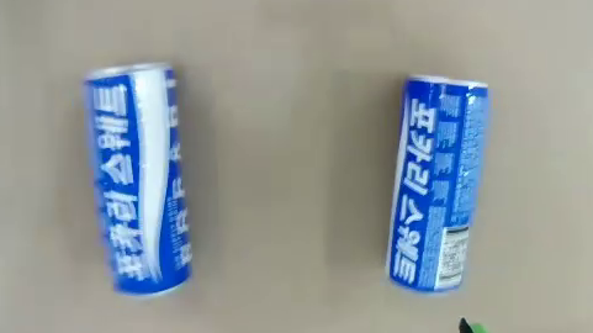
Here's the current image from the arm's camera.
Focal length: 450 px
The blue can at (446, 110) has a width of 1.9 inches.
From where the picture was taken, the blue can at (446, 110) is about 8.9 inches away.
